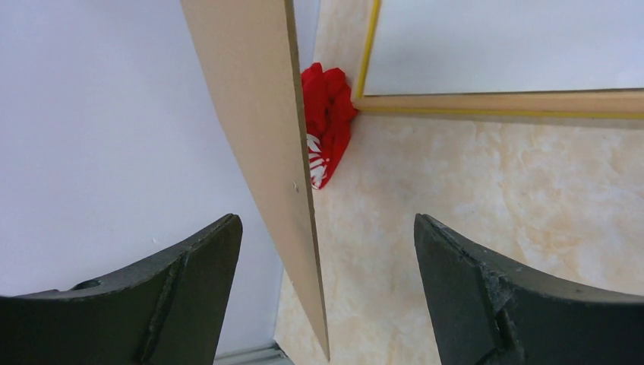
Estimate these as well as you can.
Depth to the spot at x=544, y=284, please. In millimeters, please. Answer in JSON. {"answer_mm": 76}
Roughly how far is the spot at x=67, y=112 from the spot at x=440, y=282 in the actual scene, in millimeters? Answer in JSON. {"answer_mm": 599}
Is distance camera to the spot at x=463, y=176 smaller than 200 millimetres? Answer in JSON. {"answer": false}
